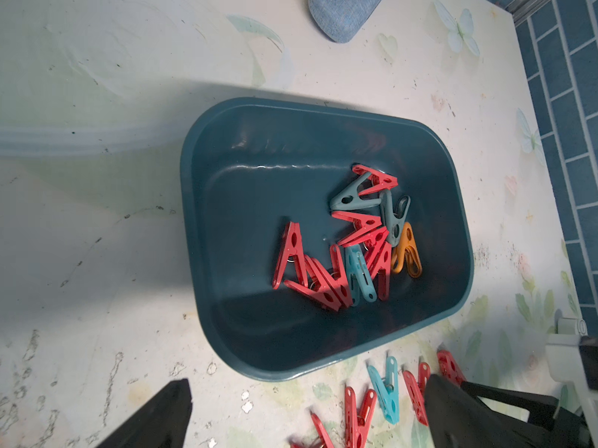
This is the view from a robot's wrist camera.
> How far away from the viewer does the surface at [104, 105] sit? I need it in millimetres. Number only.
190
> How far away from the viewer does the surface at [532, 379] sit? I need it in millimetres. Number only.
356
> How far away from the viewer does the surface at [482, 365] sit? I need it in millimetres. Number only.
311
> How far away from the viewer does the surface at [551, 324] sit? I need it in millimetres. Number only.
405
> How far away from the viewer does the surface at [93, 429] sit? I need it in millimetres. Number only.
154
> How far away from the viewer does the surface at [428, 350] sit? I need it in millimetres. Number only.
277
